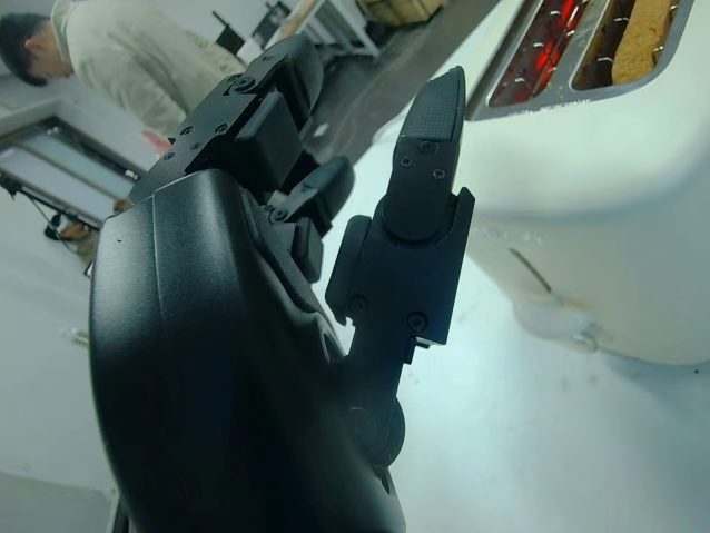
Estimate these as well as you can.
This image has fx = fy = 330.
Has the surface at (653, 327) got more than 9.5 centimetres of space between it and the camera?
yes
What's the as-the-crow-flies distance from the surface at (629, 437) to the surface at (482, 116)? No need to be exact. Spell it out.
nineteen centimetres
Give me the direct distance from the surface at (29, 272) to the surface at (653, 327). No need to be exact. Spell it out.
two hundred ninety-five centimetres
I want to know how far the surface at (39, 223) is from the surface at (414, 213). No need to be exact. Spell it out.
three hundred twenty-four centimetres
